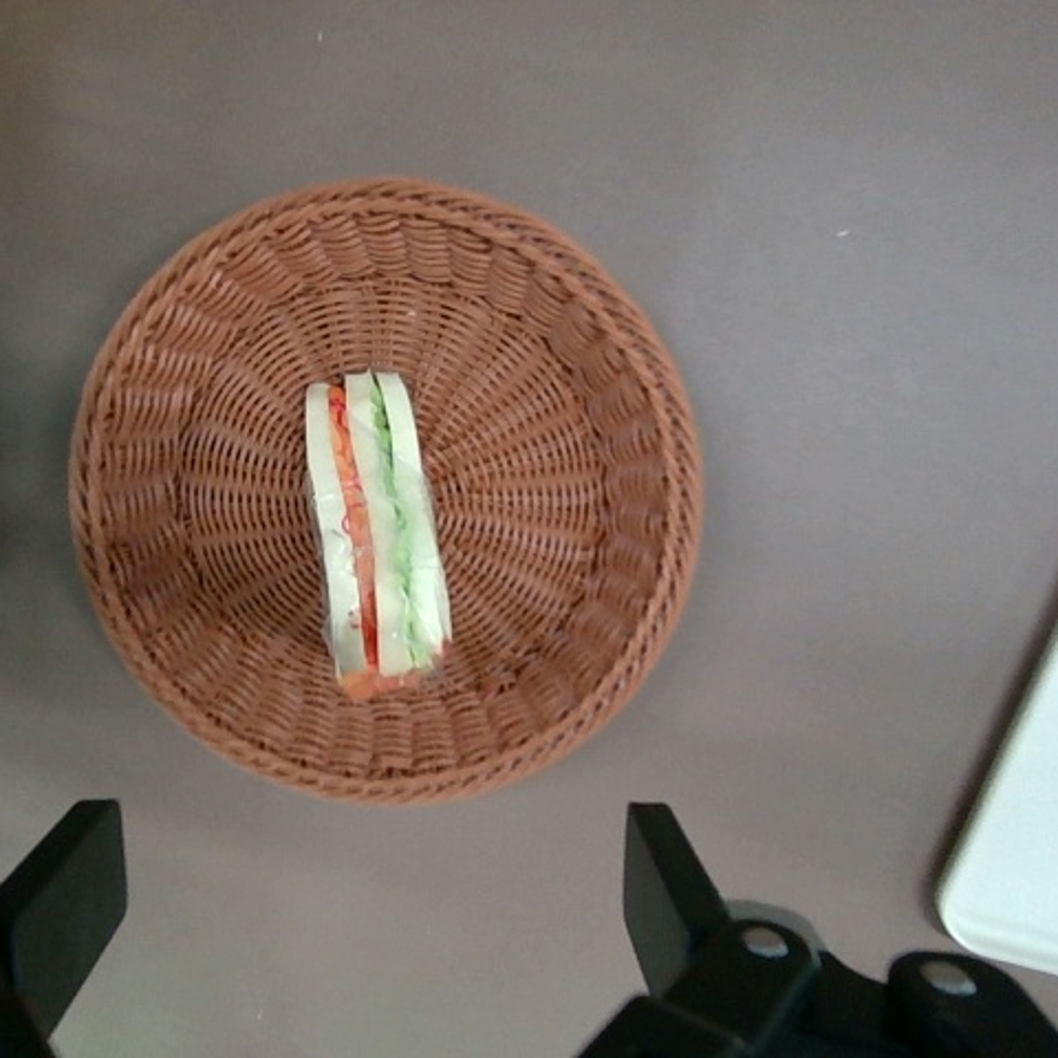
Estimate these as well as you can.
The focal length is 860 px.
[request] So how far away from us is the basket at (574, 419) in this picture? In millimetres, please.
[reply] I'd estimate 427 mm.
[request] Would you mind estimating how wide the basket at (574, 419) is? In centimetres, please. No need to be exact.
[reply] My estimate is 29 cm.
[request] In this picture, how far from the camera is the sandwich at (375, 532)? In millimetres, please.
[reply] Maybe 364 mm.
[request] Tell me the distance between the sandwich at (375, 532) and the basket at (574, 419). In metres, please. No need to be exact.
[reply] Best guess: 0.13 m.
